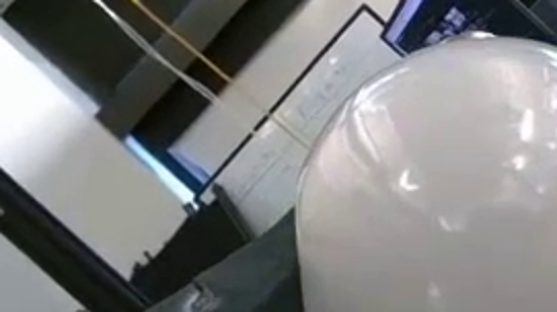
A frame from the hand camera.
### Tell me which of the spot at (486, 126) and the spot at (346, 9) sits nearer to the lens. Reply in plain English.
The spot at (486, 126) and the spot at (346, 9) differ in depth, and the closer of them is the spot at (486, 126).

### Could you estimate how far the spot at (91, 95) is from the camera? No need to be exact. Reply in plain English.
The spot at (91, 95) appears at a camera distance of 3.7 meters.

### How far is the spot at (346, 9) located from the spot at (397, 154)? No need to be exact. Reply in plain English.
The Euclidean distance from the spot at (346, 9) to the spot at (397, 154) measures 3.3 meters.

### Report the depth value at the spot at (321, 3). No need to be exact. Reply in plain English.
The spot at (321, 3) sits 3.3 meters from the camera.

